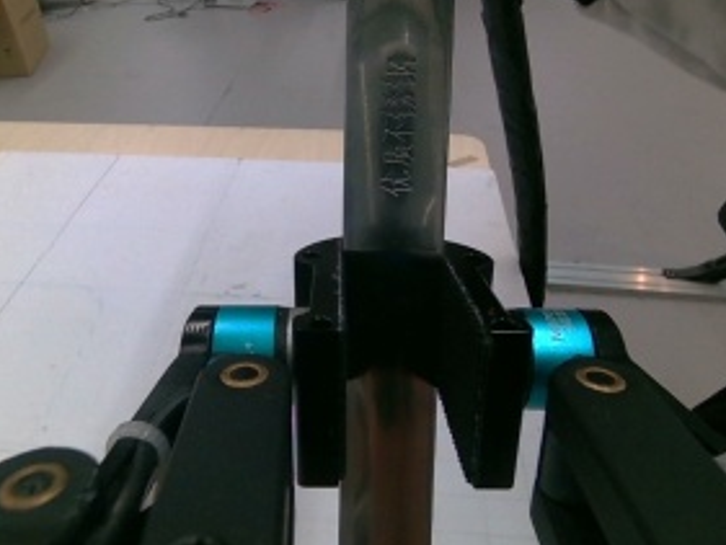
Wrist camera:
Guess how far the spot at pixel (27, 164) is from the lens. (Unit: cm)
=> 53.7
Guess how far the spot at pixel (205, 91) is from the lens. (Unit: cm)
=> 217.7
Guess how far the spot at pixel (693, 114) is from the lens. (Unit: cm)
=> 206.7
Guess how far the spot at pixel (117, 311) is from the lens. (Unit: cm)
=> 38.8
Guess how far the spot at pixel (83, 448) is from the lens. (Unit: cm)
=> 30.7
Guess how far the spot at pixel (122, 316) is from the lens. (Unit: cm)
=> 38.4
